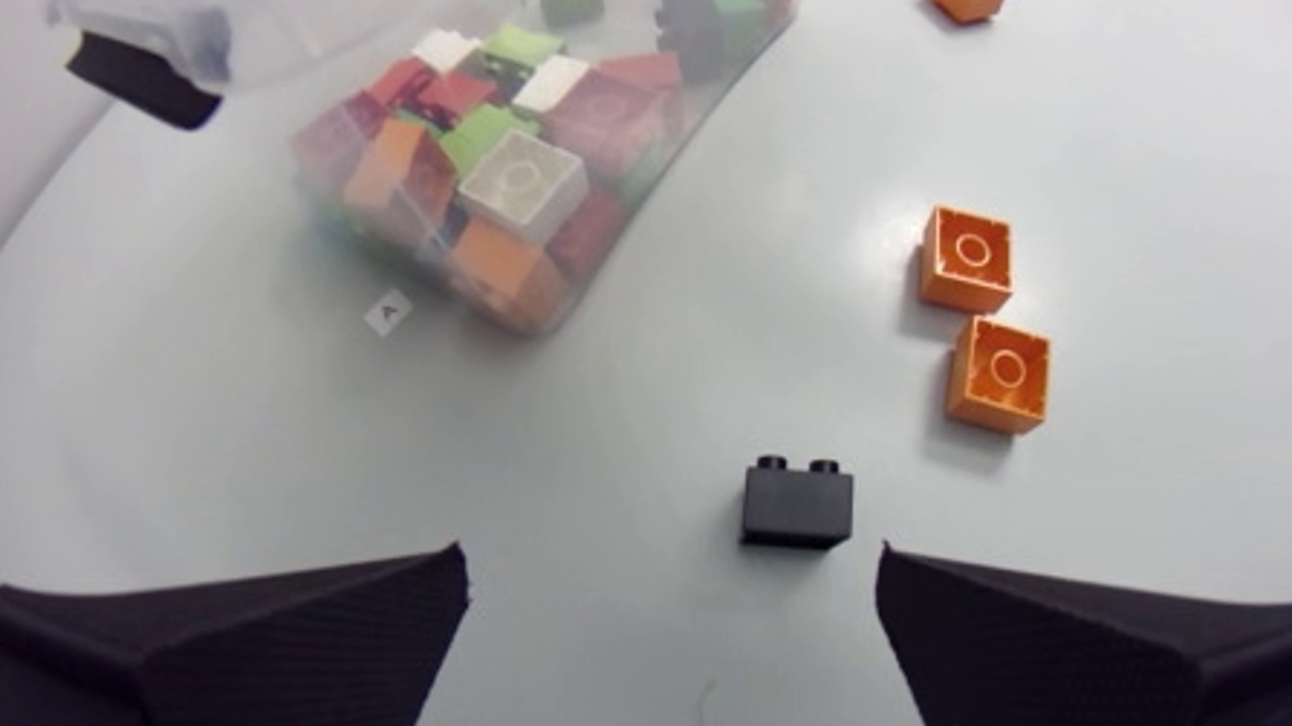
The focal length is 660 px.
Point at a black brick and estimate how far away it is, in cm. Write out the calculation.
Position in the image: (799, 498)
Opposite edges: (744, 499), (851, 506)
Size in pixels = √((851 - 744)² + (506 - 499)²) = 107 px
True size ≈ 3.1 cm
Distance from the camera = focal length × true size / size in pixels = 660 × 3.1 / 107 = 19.1 cm
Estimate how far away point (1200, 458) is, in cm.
20.6
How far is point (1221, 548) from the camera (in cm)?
19.3
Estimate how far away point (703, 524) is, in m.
0.213
